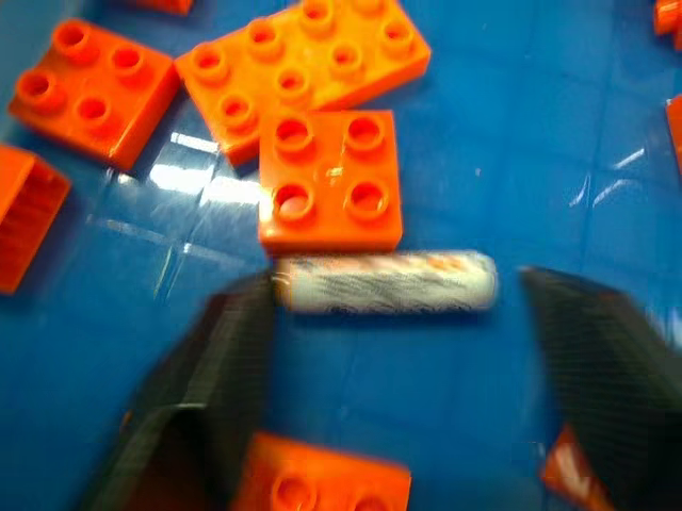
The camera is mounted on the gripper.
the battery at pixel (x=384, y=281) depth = 0.091 m.
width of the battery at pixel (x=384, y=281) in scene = 0.013 m.
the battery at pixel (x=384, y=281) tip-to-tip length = 0.049 m.
